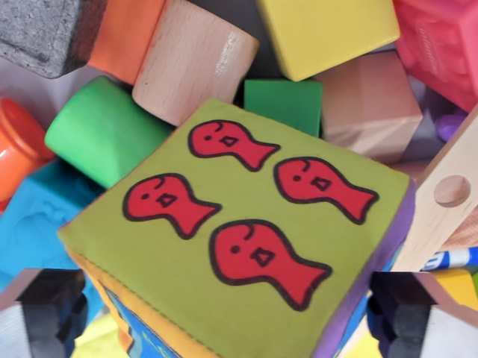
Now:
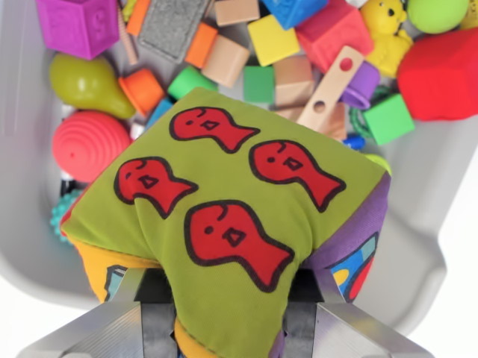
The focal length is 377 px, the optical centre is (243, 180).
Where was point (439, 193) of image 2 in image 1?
out of view
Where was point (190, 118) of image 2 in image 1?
moved
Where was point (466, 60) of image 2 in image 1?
out of view
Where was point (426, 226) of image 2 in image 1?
out of view
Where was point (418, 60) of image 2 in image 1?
out of view
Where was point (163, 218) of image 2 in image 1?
moved
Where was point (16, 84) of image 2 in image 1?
out of view
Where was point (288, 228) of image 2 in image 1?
moved
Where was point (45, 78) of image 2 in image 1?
out of view
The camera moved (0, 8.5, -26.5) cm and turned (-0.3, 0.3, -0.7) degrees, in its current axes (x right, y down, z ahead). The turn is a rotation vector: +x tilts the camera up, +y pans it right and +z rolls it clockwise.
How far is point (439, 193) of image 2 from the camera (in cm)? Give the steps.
Match in image 1: out of view, so can't triangulate
Estimated depth ~ 44.3 cm
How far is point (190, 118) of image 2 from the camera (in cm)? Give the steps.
Match in image 1: it moved, so can't triangulate
Estimated depth ~ 13.4 cm
